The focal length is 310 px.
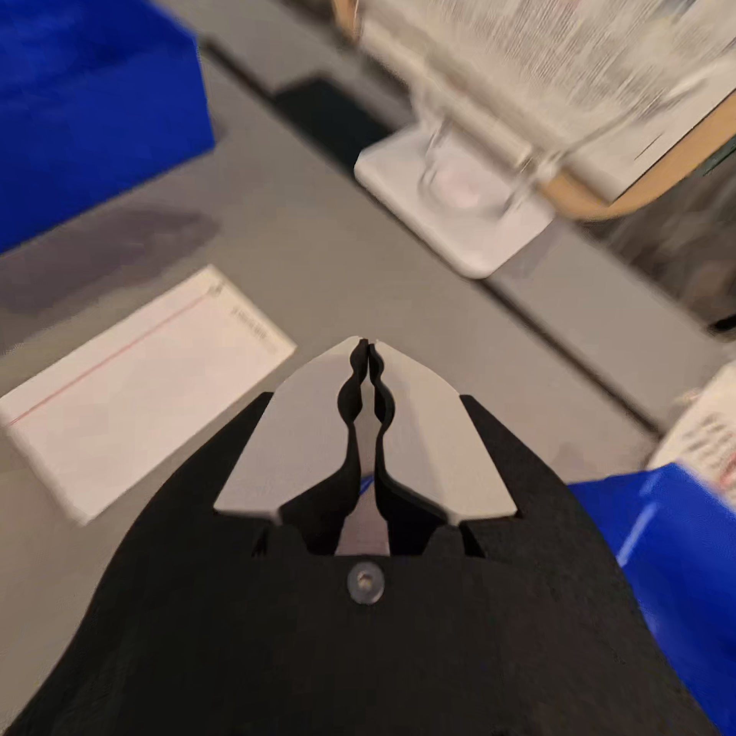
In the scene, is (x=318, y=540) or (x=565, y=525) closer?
(x=565, y=525)

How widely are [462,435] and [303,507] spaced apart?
43 millimetres

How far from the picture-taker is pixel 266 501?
0.064m

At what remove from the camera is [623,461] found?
29.9 cm

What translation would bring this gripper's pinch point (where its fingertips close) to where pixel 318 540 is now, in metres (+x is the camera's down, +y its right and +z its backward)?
(0.145, -0.038, -0.099)

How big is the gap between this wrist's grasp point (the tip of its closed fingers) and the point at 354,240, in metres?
0.249

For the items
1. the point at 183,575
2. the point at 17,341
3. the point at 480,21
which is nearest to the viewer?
the point at 183,575

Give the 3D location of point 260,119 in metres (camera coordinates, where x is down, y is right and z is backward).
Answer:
(-0.321, -0.139, -0.400)

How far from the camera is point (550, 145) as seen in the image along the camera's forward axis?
0.221 meters

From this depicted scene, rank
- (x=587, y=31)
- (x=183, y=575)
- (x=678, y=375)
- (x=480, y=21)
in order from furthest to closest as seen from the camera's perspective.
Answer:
(x=678, y=375), (x=480, y=21), (x=587, y=31), (x=183, y=575)

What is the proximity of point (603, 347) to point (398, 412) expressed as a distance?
362mm

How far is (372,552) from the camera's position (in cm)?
24.5

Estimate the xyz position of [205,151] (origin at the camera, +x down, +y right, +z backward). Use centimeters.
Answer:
(-25.6, -19.2, -36.6)

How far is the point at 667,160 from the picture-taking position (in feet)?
0.632

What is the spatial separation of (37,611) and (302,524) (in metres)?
0.284

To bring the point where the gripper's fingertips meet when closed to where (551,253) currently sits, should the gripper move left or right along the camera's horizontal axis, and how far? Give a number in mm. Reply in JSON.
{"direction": "right", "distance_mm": 230}

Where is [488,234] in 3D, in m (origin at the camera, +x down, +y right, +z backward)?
(-0.163, 0.147, -0.377)

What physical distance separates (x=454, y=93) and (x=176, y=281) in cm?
29.2

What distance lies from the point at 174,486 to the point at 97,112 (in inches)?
14.50

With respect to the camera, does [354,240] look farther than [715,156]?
No

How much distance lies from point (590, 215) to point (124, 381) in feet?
1.285

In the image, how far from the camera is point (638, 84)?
186mm

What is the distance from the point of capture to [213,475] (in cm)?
6.9

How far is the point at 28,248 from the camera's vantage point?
29.4 cm

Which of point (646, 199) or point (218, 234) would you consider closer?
point (646, 199)

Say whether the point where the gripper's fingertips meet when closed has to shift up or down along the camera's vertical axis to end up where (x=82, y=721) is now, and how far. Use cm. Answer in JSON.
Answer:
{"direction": "down", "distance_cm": 5.2}

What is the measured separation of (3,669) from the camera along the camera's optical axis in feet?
0.644
